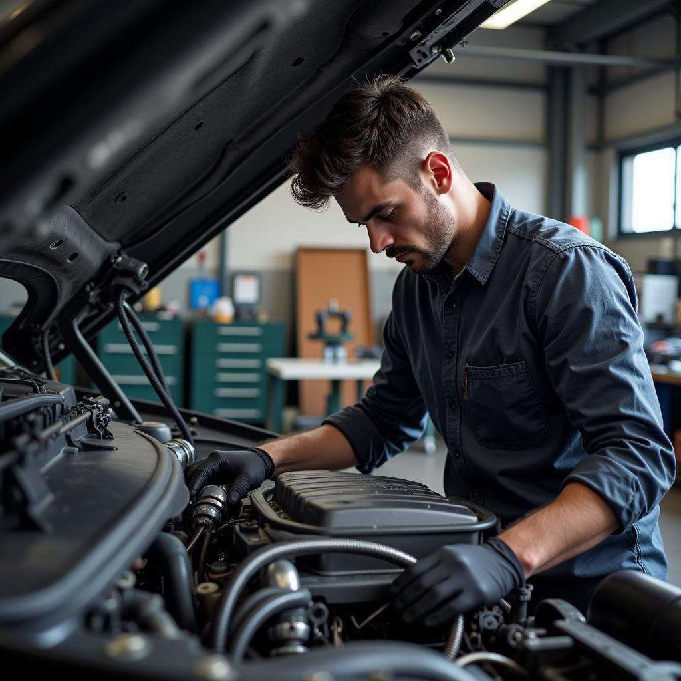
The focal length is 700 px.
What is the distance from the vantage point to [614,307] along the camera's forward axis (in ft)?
3.51

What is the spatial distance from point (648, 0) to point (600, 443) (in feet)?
16.1

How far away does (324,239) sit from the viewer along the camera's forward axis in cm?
623

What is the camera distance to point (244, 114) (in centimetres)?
125

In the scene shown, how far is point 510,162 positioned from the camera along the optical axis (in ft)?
21.0

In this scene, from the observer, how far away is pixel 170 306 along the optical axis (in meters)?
5.74

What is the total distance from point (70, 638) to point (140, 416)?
1.19 meters

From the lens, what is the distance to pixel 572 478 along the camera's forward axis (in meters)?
0.93

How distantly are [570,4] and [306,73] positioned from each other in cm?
538

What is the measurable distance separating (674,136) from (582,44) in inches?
44.8

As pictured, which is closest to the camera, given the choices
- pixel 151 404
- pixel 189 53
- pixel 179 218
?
pixel 189 53

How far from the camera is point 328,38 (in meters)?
1.13

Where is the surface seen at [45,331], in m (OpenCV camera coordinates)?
(-0.64, -0.02, 1.54)

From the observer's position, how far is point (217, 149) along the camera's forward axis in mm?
1335

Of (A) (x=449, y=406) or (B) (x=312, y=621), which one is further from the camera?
(A) (x=449, y=406)

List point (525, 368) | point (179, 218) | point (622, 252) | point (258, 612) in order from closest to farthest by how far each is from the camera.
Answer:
point (258, 612) → point (525, 368) → point (179, 218) → point (622, 252)

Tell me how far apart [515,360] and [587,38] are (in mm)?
5413

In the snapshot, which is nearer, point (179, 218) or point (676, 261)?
point (179, 218)

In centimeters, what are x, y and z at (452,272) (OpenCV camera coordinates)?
(22, -13, 138)

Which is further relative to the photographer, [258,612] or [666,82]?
[666,82]

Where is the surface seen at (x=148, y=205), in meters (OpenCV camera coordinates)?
(-0.37, -0.26, 1.37)

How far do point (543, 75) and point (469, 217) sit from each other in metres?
5.81

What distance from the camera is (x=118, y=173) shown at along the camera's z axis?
1123 mm
